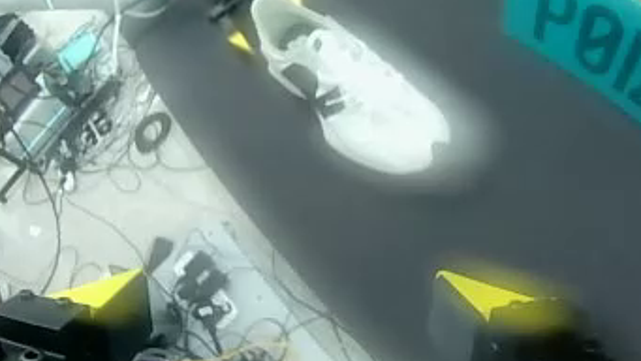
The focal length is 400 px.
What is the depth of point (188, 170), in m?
1.544
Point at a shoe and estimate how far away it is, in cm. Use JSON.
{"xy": [376, 121], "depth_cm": 40.6}
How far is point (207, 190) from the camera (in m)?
1.464
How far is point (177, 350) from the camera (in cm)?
103.4
